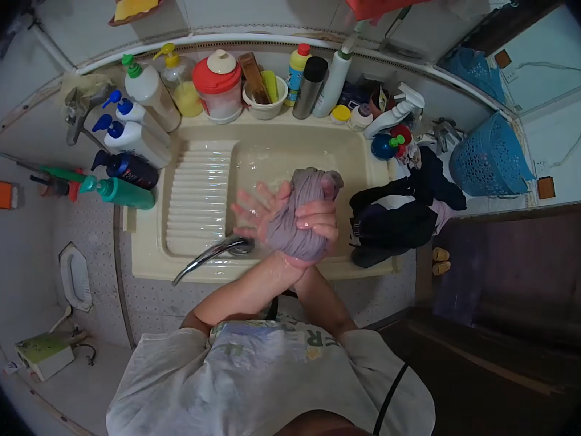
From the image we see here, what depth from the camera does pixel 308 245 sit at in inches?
10.59

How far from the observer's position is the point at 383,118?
0.546 m

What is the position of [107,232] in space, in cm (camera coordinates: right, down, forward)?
(-115.9, 9.9, 105.6)

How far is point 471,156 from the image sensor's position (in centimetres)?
62.6

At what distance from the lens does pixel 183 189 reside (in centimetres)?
62.2

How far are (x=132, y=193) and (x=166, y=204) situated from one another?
0.139 metres

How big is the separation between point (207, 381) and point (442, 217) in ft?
2.919

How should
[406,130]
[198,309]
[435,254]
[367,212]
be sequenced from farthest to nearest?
[435,254] > [406,130] > [367,212] > [198,309]

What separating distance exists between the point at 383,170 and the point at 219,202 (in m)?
0.514

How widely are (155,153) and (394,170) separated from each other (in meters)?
0.714

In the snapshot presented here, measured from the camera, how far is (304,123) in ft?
2.129

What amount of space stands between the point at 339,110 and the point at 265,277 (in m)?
0.536

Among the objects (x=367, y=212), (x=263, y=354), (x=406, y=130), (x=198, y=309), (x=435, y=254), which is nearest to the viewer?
(x=263, y=354)

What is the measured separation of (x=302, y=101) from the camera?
54.7 cm

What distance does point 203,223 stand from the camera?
0.612 m

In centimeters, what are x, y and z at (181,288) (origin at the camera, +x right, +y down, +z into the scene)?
(-69.7, 44.8, 125.5)

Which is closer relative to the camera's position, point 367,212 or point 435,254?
point 367,212

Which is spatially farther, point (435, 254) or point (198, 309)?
point (435, 254)

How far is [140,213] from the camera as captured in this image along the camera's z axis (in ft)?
1.783

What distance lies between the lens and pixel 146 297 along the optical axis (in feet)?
3.819

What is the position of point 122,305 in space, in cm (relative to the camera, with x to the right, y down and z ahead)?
(-111.6, 58.5, 108.9)

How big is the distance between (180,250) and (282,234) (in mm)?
433
